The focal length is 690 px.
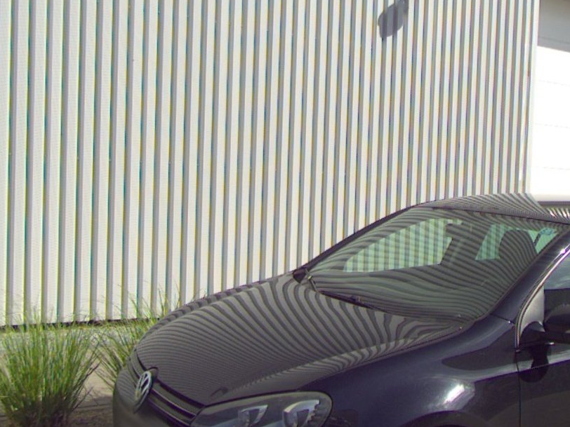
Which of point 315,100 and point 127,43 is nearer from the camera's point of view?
point 127,43

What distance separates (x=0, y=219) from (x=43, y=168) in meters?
0.56

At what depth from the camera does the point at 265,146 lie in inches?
288

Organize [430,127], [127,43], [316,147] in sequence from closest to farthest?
[127,43] → [316,147] → [430,127]

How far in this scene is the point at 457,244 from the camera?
4520 mm

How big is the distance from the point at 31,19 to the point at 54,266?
2122 millimetres

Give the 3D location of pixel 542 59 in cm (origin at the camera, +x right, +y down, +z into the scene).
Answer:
(381, -220, 1029)

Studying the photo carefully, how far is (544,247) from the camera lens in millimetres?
2874

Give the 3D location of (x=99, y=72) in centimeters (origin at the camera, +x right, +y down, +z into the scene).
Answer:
(-172, -125, 639)

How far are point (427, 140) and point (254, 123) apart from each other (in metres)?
2.38

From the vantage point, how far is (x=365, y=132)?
7.94 m

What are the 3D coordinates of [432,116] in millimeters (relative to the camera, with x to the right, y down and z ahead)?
(1793, -1141, 8450)

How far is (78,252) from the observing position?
6.36 meters

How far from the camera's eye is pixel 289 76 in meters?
7.44

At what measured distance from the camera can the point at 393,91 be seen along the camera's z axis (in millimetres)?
8078

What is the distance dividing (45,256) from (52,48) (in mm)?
1795

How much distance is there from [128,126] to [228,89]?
111 cm

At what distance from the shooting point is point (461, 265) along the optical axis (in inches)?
178

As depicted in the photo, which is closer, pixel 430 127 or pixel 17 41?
pixel 17 41

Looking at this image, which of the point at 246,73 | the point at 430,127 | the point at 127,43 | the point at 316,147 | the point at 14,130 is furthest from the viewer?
the point at 430,127

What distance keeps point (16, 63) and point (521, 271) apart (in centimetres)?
483

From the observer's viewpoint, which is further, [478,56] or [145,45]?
[478,56]

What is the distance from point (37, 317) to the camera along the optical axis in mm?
6115
